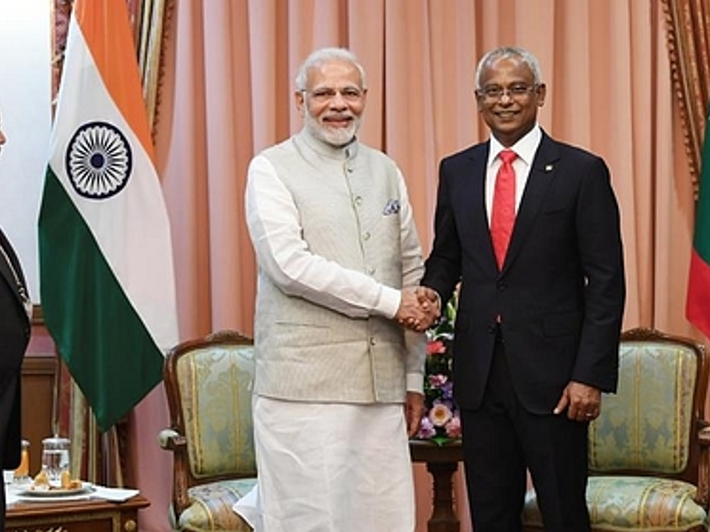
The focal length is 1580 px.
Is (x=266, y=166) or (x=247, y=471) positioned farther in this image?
(x=247, y=471)

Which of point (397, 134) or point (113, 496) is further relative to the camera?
point (397, 134)

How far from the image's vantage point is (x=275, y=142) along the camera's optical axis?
20.7 ft

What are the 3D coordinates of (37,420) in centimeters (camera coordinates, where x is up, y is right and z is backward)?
(-63, -130, -652)

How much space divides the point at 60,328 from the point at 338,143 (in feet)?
5.69

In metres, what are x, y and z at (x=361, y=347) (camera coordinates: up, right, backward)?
(-0.23, 0.02, -4.49)

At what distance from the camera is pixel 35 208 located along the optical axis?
6563mm

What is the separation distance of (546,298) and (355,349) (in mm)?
570

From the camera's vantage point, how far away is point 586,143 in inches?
246

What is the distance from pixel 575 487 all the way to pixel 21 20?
328 cm

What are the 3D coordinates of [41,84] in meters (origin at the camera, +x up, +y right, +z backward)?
(0.75, -1.29, -6.55)

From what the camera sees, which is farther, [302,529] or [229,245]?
[229,245]

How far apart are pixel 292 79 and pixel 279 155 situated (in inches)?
67.4

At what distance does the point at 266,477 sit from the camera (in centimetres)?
450

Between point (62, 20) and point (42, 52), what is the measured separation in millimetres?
326

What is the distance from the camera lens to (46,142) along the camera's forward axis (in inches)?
258

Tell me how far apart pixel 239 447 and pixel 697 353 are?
161 centimetres

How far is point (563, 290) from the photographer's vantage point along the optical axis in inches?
179

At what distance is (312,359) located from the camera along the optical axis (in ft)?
14.7

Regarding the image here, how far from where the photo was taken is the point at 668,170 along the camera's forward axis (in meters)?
6.24

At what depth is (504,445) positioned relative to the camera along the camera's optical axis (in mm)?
4581
